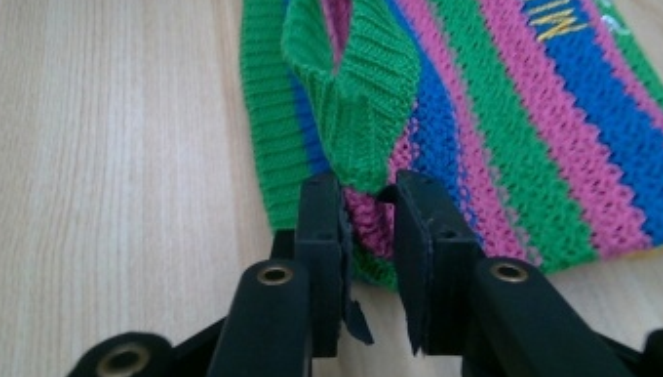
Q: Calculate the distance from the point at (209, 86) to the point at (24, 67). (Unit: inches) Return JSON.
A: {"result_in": 2.7}
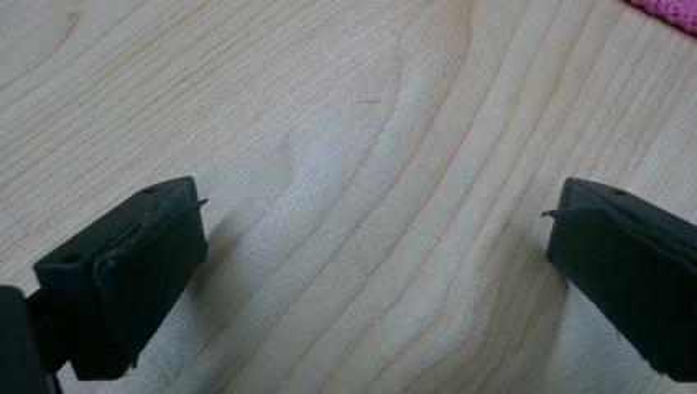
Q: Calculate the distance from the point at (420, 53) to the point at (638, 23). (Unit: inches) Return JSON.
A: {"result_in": 3.3}
